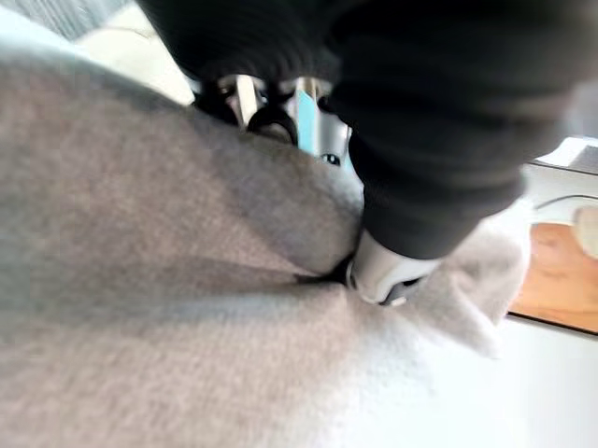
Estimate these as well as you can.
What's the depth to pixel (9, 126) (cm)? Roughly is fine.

6 cm

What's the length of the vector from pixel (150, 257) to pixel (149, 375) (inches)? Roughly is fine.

1 in

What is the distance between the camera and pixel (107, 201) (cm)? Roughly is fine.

7 cm

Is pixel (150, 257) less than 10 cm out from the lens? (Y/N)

Y

